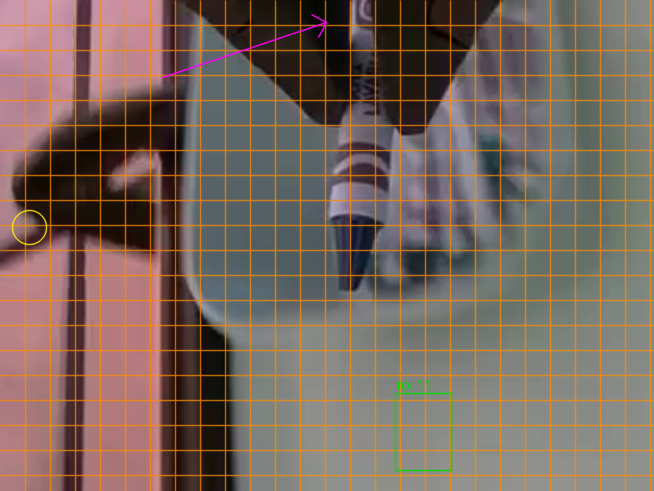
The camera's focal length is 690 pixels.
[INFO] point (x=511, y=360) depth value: 17.4 cm
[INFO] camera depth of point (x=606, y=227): 16.2 cm
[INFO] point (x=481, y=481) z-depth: 17.5 cm
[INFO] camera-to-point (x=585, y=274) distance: 16.4 cm
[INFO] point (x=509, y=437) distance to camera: 17.2 cm
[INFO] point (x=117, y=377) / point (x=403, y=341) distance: 134.2 cm
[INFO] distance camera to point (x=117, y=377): 144.5 cm
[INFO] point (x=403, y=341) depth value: 19.5 cm
